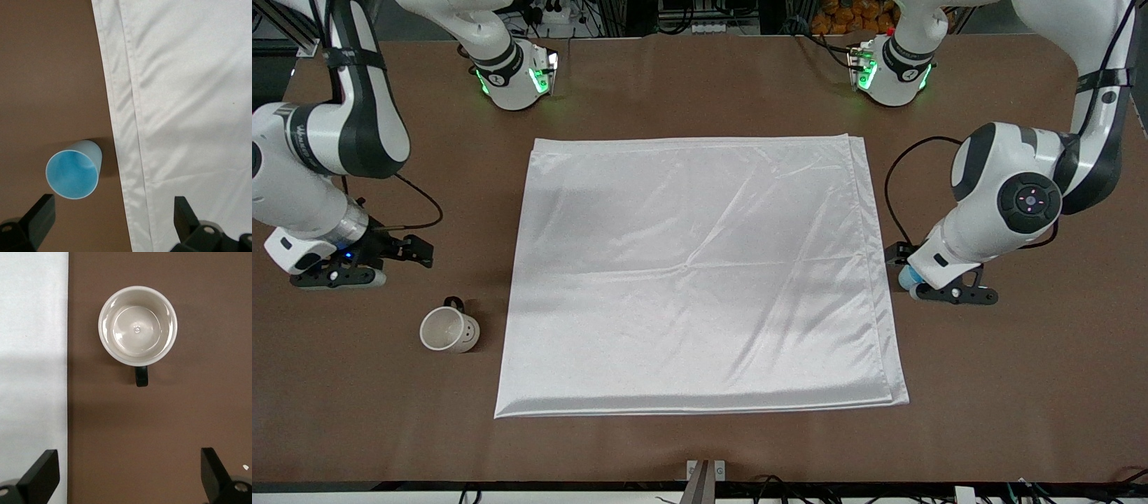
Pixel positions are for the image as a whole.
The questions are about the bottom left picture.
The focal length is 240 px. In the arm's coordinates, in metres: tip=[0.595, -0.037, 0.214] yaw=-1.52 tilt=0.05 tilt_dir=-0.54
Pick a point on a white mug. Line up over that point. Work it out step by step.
White mug: at (137, 325)
Spot straight below the gripper: (134, 392)
Offset right in the image: about 0.006 m
Offset up in the image: about 0.103 m
Image right, in the arm's axes = (cos(yaw), sin(yaw)) = (cos(-1.52), sin(-1.52)) = (0.051, -0.999)
Image up, in the arm's axes = (-sin(yaw), cos(yaw)) = (0.999, 0.051)
Move = offset right * image right + offset up * image up = 0.006 * (0.051, -0.999) + 0.103 * (0.999, 0.051) = (0.103, -0.001) m
New position = tip + move = (0.595, -0.037) + (0.103, -0.001) = (0.698, -0.038) m
Distance to move = sqrt(0.103^2 + (-0.001)^2) = 0.103 m
Lined up before the move (within 0.02 m)? 0.103 >= 0.02, so no
